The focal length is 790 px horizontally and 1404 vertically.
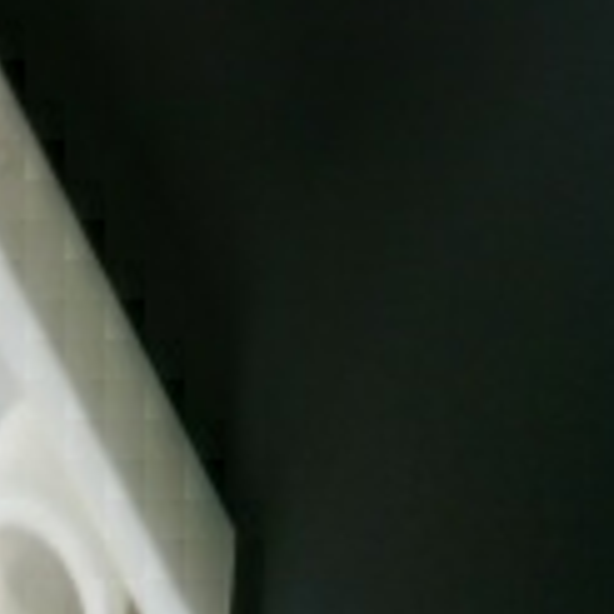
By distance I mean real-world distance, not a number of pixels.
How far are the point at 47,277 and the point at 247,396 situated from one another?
4.3 cm

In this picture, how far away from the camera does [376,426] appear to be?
0.160 m

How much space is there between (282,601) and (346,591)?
0.044 ft

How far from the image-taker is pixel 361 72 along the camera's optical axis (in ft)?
0.486

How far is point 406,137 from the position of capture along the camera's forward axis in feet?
0.495

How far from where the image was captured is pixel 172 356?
15.5 centimetres

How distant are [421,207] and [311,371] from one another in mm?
28

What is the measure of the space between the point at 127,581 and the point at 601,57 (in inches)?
3.98

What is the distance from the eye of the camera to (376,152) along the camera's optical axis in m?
0.151

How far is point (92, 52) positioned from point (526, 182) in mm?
83

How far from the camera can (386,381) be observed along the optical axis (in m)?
0.159

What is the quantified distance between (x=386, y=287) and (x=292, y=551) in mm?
37

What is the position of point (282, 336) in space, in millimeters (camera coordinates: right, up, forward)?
(-5, -3, 156)

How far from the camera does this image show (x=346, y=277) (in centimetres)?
15.5

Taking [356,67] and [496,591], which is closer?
[356,67]

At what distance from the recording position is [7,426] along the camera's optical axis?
5.79 inches

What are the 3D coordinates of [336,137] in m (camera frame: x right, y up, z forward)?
(0.006, 0.018, 0.150)

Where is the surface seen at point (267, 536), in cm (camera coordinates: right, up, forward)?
(-0.8, -2.7, 16.3)

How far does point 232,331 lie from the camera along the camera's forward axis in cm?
15.5
